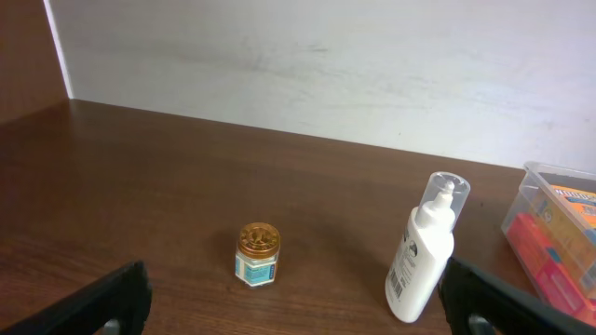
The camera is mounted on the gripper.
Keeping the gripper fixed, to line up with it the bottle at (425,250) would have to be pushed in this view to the left.
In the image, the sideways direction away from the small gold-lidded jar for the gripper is right.
